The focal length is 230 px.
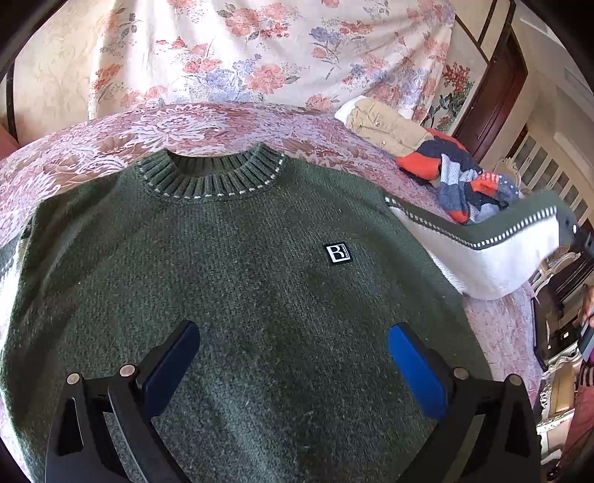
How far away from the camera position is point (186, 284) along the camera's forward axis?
5.33 inches

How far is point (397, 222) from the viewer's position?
22.6cm

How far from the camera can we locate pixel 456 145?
329 mm

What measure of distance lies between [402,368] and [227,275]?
0.385 feet

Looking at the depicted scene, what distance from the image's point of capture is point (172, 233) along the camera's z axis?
0.510ft

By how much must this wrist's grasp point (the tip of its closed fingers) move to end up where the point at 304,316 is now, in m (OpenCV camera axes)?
(0.007, 0.003, 0.013)

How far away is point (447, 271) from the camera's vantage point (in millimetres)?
191

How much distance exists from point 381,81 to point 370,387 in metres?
0.996

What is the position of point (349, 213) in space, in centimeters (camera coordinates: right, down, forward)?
(5.6, -4.4, 22.4)

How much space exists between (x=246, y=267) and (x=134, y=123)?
34.4cm

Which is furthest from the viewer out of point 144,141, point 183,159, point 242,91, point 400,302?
point 242,91

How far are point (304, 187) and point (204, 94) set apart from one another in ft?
1.859

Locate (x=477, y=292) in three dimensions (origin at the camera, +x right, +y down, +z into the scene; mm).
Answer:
(227, 45, 213)

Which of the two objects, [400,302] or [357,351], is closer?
[357,351]

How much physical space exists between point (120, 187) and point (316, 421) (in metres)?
0.239

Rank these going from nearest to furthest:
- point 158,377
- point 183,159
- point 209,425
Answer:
1. point 158,377
2. point 209,425
3. point 183,159

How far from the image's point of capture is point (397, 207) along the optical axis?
0.244m

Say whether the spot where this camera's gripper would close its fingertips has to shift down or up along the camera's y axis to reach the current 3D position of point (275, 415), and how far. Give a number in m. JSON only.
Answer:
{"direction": "down", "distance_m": 0.050}

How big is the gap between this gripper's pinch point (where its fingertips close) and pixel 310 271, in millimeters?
44

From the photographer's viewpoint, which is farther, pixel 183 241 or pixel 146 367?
pixel 183 241

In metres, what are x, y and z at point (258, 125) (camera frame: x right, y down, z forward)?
(-0.060, -0.220, 0.339)

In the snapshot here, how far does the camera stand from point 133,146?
0.741 feet

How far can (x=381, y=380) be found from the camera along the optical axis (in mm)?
127

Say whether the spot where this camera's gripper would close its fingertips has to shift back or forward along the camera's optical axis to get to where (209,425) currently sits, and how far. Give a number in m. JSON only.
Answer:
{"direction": "back", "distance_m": 0.042}

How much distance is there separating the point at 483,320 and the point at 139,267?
13.53 inches

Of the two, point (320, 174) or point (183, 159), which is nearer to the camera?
point (183, 159)

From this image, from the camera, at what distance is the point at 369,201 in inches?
9.55
